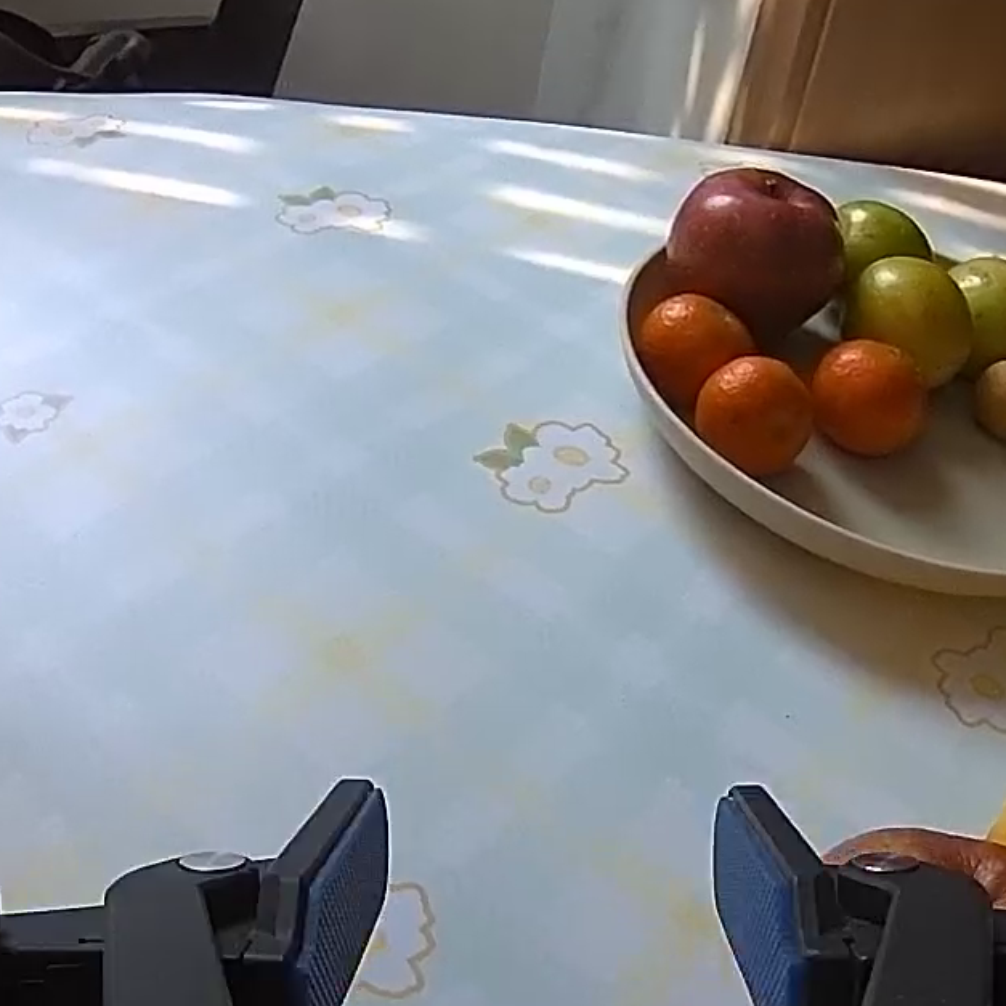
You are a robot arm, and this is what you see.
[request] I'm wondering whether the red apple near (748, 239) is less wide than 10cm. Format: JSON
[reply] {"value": true}
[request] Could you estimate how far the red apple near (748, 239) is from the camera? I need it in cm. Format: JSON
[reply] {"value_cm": 38.1}
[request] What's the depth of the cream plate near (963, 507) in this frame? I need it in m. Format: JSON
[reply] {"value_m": 0.375}
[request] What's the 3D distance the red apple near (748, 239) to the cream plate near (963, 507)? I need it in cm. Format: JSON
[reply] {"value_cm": 11.2}
